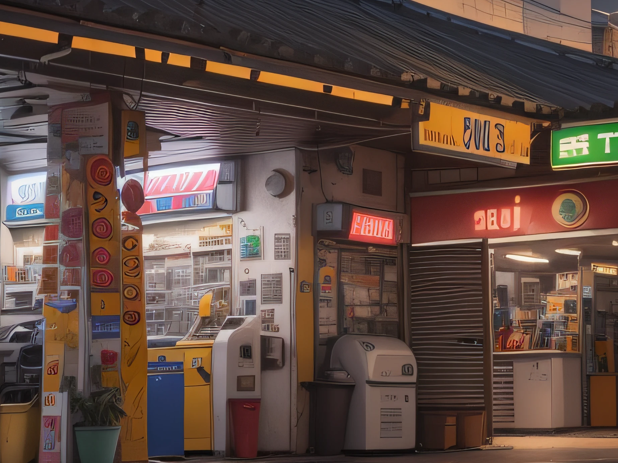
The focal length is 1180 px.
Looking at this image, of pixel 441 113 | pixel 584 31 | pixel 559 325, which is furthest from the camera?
pixel 584 31

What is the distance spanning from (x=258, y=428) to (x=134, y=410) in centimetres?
230

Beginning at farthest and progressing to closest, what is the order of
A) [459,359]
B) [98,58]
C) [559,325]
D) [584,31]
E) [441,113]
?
[584,31], [559,325], [459,359], [441,113], [98,58]

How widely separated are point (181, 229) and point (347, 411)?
324 centimetres

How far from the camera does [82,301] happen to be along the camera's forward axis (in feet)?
38.2

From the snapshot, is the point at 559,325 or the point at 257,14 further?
the point at 559,325

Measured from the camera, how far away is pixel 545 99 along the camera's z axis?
14599 mm

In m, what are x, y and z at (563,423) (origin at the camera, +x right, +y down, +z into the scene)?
(3.95, 3.01, 18.12)

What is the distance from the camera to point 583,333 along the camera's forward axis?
18.4 meters

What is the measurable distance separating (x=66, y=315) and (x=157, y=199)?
149 inches

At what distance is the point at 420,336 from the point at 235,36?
588cm

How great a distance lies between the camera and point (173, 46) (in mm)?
10838

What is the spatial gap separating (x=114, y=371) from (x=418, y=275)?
531cm

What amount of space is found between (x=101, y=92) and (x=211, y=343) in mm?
3409

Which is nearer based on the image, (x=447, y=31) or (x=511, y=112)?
(x=511, y=112)

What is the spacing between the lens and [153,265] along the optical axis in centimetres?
1570

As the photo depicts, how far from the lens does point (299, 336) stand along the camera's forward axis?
46.2 feet

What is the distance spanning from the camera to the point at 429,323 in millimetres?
15555

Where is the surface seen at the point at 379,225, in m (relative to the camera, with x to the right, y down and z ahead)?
(0.90, -0.08, 15.14)

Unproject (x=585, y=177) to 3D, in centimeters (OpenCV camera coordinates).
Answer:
(362, -72, 1520)

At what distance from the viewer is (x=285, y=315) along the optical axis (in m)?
14.1

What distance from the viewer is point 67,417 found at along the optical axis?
11494mm

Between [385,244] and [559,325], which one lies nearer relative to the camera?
[385,244]
